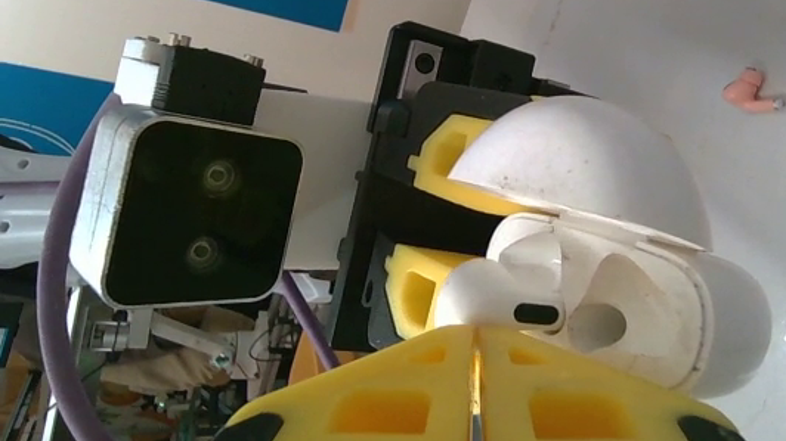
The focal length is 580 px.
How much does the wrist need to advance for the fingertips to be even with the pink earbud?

Roughly 22.6 cm.

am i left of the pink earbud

Yes.

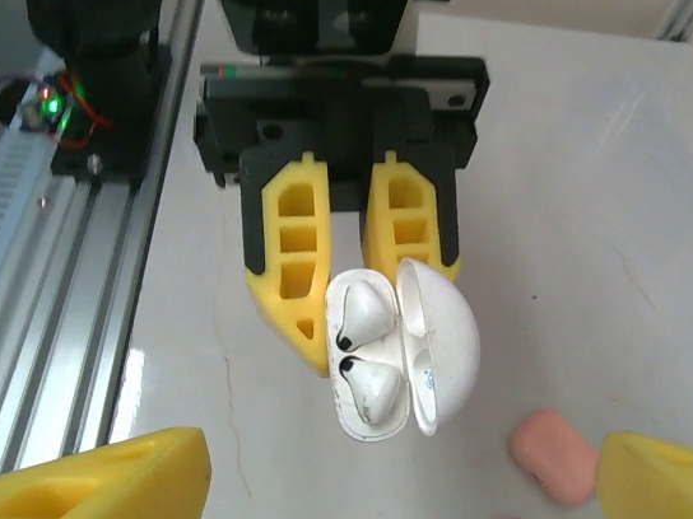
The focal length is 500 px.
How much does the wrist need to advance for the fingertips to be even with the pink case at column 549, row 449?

Roughly 17.0 cm.

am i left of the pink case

Yes.

